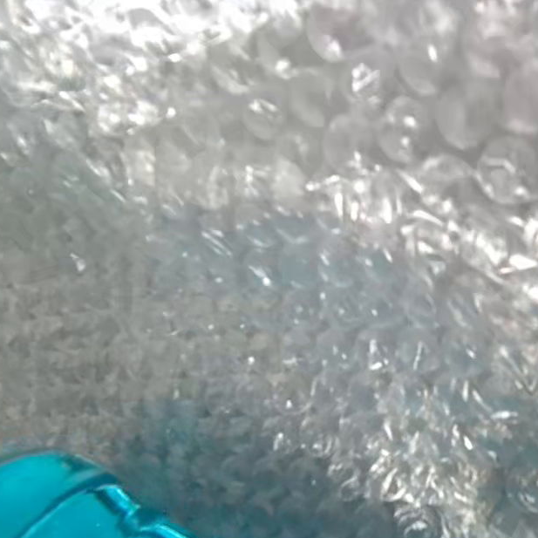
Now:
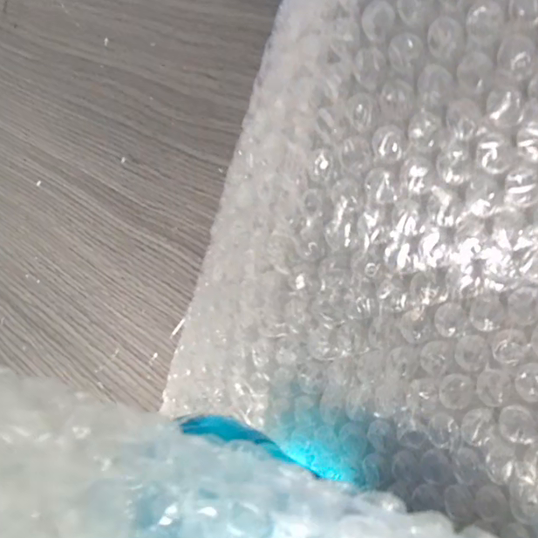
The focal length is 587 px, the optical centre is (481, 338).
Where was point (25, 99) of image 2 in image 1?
out of view
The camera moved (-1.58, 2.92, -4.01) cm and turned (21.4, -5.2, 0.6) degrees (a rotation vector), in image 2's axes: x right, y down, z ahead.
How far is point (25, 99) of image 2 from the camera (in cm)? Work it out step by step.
Match in image 1: out of view, so can't triangulate
Depth: about 30.2 cm
